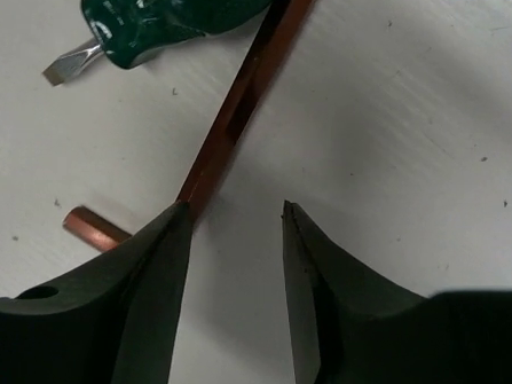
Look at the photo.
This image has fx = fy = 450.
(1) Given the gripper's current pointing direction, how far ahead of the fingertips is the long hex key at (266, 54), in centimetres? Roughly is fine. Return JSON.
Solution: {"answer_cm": 3}
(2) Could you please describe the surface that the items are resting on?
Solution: A scuffed, speckled whitish surface
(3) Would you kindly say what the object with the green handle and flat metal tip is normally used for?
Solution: Turning slotted screws
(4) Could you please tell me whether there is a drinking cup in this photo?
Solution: No, there is no drinking cup in view.
